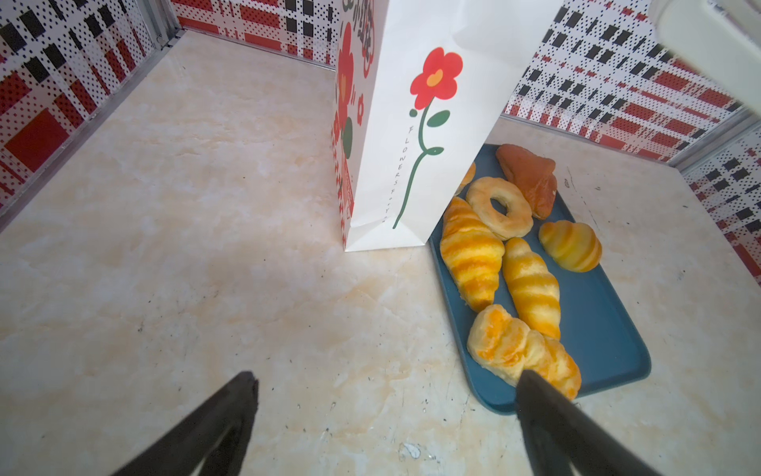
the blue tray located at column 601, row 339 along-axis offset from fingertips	0.19 metres
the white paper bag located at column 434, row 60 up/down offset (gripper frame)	0.10 metres up
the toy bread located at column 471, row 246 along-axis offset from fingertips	0.22 metres
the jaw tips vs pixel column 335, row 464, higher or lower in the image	Higher
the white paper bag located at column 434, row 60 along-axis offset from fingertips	0.12 metres
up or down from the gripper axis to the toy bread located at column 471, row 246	Down
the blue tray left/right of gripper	Right
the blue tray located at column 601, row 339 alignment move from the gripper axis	0.29 metres right, 0.19 metres down
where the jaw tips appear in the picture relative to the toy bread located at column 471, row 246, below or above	Below
